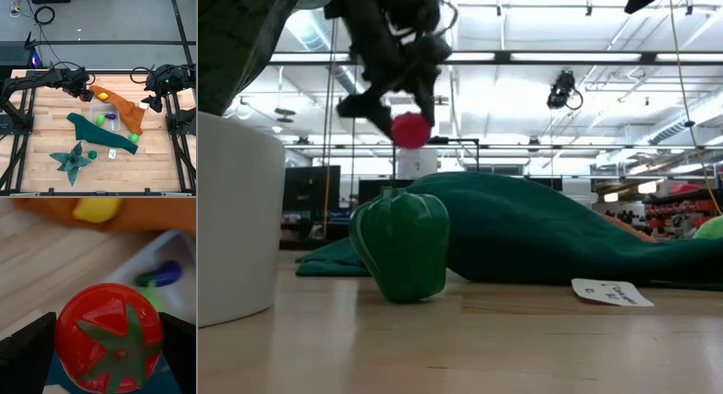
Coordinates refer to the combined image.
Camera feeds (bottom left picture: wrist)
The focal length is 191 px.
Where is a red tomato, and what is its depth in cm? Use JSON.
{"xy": [109, 337], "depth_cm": 8.1}
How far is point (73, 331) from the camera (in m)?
0.083
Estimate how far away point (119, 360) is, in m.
0.083
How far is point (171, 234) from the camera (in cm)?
23.2
